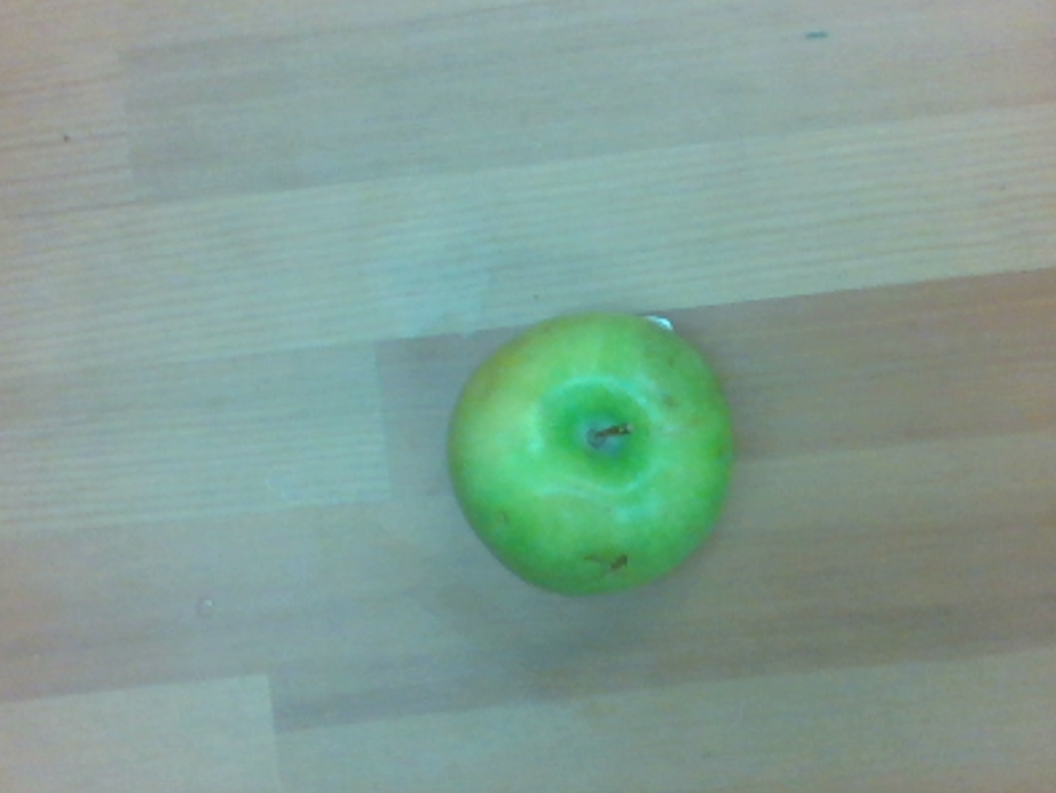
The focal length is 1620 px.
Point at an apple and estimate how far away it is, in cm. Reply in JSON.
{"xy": [590, 429], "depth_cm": 35.8}
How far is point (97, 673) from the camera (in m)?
0.409
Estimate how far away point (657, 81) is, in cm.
41.4
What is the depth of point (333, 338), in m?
0.412
